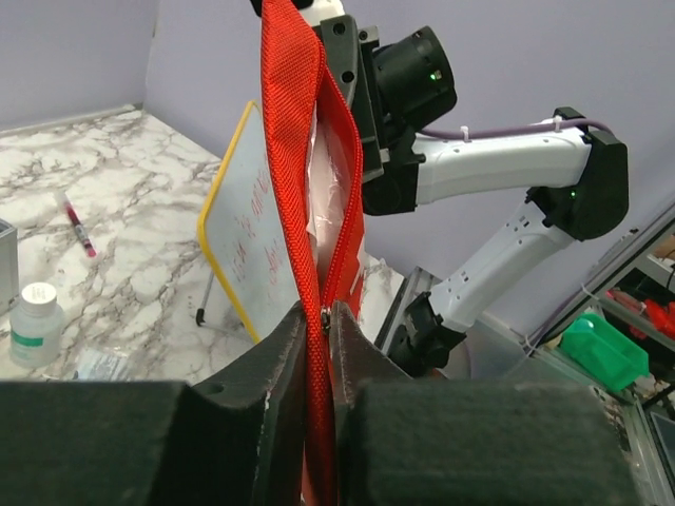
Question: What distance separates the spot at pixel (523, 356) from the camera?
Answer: 0.867 meters

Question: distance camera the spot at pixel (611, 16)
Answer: 0.608 meters

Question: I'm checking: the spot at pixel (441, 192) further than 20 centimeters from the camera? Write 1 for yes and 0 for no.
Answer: 1

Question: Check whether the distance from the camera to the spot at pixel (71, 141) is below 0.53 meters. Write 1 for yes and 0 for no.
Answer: 0

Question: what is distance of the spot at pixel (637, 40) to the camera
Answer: 0.612 meters

